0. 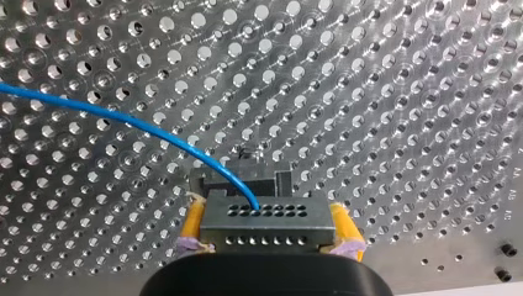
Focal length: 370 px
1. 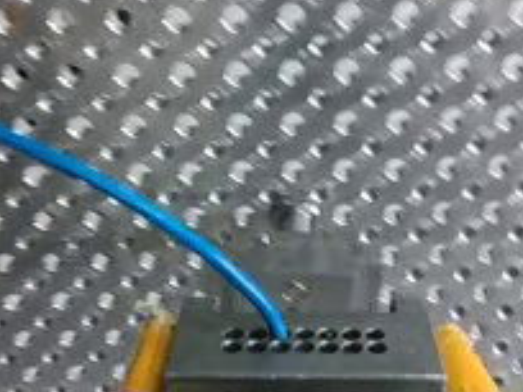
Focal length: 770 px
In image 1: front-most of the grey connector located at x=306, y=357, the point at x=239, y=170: the grey connector located at x=306, y=357
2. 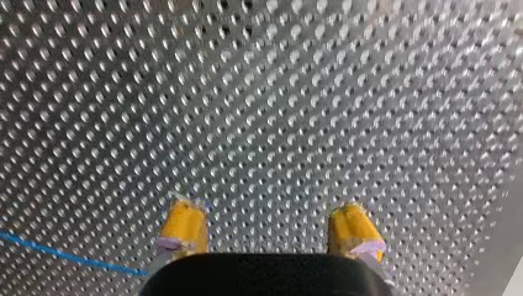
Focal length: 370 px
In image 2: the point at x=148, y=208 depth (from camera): 41.9 cm
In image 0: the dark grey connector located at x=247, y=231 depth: 11.4 cm
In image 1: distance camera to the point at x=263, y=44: 28.1 cm
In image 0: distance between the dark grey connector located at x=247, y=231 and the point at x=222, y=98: 15.9 cm
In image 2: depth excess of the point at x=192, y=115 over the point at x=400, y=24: 5.4 cm
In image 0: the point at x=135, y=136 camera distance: 26.9 cm
